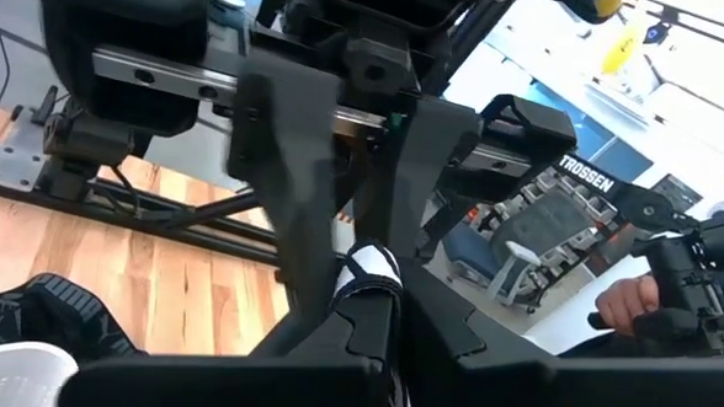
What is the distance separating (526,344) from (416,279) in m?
0.031

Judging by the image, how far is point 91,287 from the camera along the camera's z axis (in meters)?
0.491

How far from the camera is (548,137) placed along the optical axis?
177 millimetres

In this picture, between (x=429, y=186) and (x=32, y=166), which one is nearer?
(x=429, y=186)

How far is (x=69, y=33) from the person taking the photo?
0.116 meters

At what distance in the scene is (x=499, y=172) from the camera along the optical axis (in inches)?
7.66

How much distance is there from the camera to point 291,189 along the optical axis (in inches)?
5.11

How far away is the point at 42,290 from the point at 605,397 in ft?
1.700

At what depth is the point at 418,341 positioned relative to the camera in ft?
0.265

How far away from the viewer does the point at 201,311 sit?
0.568 m

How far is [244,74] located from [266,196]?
4.2cm

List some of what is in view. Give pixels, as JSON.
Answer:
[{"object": "black-and-white band", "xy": [376, 278]}]

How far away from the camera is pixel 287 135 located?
13.1cm

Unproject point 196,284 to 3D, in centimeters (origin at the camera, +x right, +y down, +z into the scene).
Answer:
(-25.0, 12.3, 59.8)

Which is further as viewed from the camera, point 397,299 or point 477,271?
point 477,271

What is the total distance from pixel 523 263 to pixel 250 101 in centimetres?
221.6

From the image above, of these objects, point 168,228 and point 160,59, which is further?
point 168,228

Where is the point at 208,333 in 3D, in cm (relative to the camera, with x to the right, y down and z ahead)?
(-21.3, 18.1, 54.9)
